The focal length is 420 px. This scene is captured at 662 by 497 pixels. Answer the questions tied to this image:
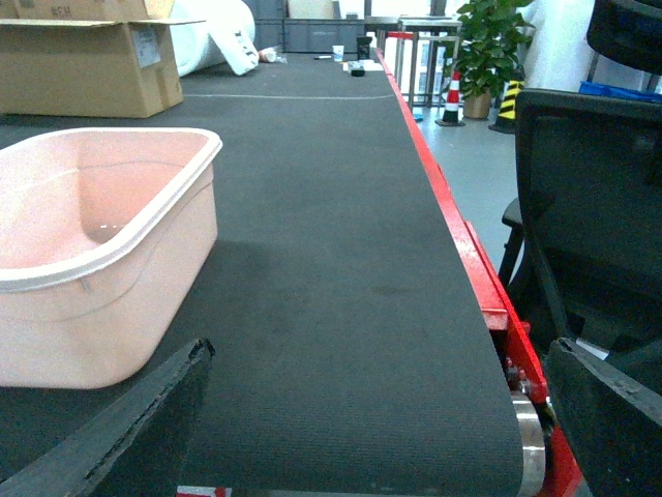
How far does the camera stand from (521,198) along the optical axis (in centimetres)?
83.8

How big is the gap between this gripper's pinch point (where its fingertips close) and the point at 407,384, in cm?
29.0

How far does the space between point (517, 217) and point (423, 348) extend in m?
0.65

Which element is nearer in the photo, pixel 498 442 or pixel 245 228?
pixel 498 442

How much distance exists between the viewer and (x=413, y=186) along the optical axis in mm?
767

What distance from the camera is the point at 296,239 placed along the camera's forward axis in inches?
23.28

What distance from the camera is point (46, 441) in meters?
0.33

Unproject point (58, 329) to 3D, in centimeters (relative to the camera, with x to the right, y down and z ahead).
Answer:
(-19.9, 5.1, 29.4)

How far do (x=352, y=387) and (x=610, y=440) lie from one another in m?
0.30

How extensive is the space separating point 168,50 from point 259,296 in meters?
1.14

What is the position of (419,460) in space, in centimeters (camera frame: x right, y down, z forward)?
(6.5, 16.2, 33.2)

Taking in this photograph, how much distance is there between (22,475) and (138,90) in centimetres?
129.7

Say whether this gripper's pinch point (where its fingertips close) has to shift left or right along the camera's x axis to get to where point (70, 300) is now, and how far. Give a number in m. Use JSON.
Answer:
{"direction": "left", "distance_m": 0.190}

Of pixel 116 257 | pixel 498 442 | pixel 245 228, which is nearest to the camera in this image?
pixel 116 257

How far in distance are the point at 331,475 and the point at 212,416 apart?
10.9cm

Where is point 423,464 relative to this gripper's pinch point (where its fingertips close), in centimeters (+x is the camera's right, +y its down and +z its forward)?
(6.0, 14.3, 23.0)

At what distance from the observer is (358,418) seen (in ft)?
1.14

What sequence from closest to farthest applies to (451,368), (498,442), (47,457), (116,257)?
1. (47,457)
2. (116,257)
3. (498,442)
4. (451,368)

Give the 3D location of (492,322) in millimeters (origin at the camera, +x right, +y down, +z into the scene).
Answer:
(169, 71, 452)

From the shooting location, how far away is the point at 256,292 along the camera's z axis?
1.581ft

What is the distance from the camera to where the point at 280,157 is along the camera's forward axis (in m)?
0.91

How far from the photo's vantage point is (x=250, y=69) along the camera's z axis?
1931mm

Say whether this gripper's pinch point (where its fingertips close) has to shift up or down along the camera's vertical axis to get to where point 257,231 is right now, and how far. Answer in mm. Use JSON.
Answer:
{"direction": "up", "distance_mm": 62}

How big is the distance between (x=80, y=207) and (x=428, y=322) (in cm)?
47.5

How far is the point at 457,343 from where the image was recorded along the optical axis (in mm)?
412

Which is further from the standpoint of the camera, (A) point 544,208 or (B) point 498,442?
(A) point 544,208

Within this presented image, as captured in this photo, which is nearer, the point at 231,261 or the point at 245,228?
the point at 231,261
